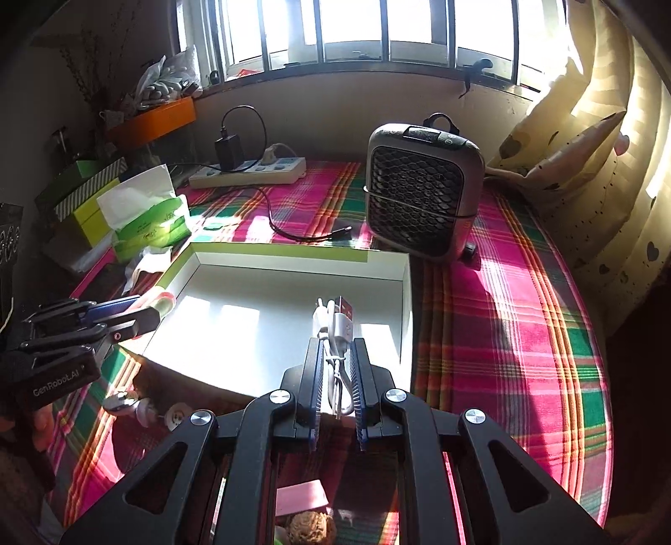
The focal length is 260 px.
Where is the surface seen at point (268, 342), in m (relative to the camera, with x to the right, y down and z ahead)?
(-0.055, 0.052, 0.210)

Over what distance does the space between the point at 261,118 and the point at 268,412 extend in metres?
0.64

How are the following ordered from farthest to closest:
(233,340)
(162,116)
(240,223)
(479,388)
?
(162,116), (240,223), (233,340), (479,388)

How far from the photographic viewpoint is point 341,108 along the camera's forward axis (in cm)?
46.6

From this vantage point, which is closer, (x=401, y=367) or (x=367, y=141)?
(x=401, y=367)

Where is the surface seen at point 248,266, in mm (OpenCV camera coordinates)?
(-93, -16, 274)

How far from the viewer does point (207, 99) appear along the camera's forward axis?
502mm

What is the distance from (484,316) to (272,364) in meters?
0.19

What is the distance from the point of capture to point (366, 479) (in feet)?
0.43

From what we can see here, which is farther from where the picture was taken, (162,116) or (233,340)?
(162,116)

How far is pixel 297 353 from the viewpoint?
0.20m

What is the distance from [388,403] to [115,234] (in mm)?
432

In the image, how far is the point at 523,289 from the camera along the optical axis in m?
0.23

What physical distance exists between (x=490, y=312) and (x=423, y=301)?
70 millimetres

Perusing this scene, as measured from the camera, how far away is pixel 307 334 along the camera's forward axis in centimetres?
21.2

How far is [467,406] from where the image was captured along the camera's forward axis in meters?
0.16

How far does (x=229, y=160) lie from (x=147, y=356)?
0.40 m

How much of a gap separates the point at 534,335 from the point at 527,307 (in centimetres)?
3.5

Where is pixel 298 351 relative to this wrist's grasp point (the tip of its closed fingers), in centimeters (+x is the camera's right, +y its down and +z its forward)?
(-2.9, 2.0, 7.3)

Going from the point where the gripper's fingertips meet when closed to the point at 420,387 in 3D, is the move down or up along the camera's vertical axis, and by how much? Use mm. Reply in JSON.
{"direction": "down", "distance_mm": 43}

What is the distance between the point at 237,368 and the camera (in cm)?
19.3

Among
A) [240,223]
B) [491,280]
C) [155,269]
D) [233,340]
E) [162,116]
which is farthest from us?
[162,116]

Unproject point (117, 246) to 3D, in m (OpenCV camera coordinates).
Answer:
(-0.321, -0.051, 0.282)

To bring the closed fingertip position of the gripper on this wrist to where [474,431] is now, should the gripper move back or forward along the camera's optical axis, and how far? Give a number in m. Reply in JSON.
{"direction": "back", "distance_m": 0.074}

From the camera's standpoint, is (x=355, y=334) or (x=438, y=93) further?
(x=438, y=93)

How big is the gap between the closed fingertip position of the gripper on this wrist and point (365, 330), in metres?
0.09

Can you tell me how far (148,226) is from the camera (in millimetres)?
307
